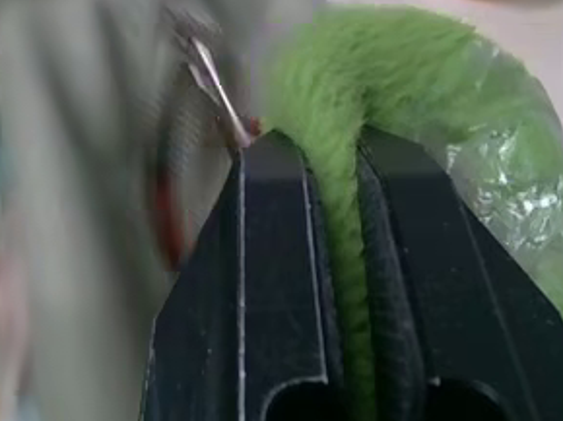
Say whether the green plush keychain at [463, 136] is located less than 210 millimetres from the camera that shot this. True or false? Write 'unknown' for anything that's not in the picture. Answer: true
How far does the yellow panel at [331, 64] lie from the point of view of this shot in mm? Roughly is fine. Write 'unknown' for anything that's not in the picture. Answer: unknown
